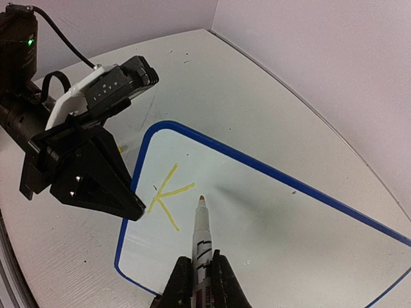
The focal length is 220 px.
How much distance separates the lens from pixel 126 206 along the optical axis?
0.179 metres

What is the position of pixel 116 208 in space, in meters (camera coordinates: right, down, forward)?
(-0.073, 0.047, 0.181)

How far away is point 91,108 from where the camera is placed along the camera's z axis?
143 mm

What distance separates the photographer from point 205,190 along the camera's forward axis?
0.161m

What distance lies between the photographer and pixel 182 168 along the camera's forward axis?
160 mm

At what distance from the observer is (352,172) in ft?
1.434

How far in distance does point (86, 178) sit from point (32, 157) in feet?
0.170

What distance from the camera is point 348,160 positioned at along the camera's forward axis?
455mm

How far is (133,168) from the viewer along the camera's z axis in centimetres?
34.9

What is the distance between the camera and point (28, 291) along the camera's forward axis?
20.6cm

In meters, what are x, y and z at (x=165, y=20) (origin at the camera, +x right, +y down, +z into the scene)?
(-0.105, -0.413, 0.587)

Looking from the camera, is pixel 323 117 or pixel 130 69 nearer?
pixel 130 69

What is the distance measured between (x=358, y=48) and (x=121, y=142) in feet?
1.864

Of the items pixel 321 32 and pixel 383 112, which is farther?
pixel 321 32

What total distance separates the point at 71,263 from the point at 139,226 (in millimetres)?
161

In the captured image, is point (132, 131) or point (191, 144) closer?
point (191, 144)

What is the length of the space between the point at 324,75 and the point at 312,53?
66 millimetres

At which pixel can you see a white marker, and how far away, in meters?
(203, 234), 0.106 meters
